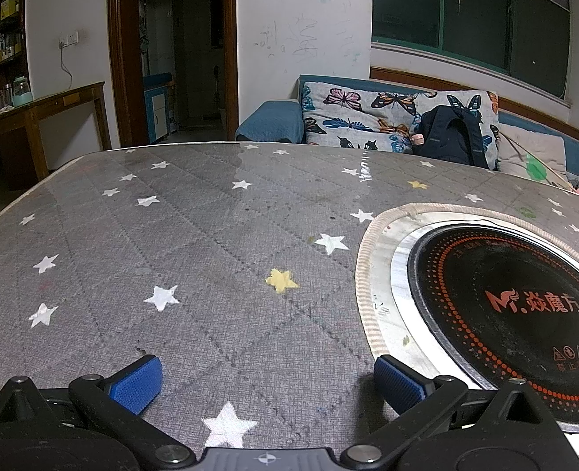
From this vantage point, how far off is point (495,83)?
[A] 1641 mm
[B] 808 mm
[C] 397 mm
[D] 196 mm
A
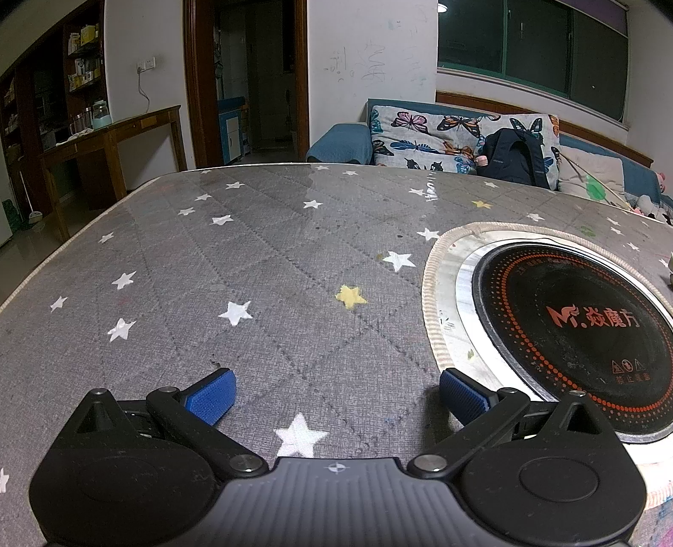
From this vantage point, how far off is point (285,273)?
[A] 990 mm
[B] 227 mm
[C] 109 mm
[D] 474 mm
B
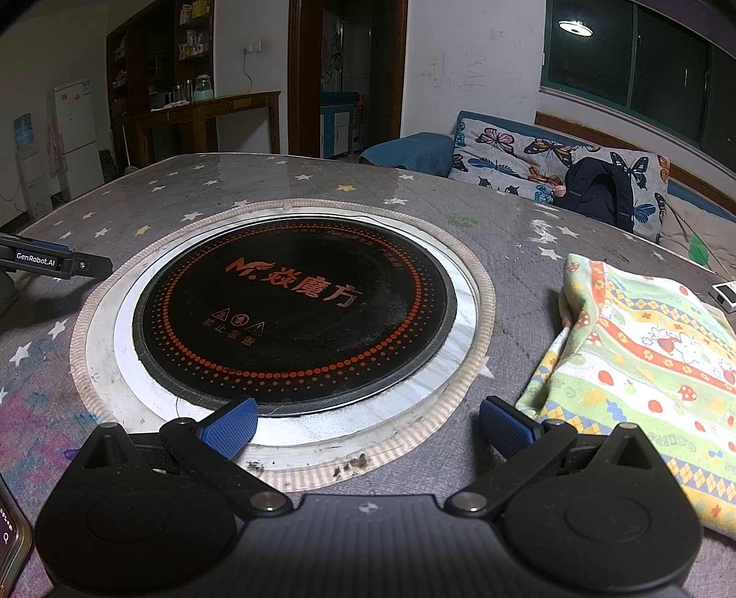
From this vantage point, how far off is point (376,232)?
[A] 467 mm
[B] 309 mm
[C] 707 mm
B
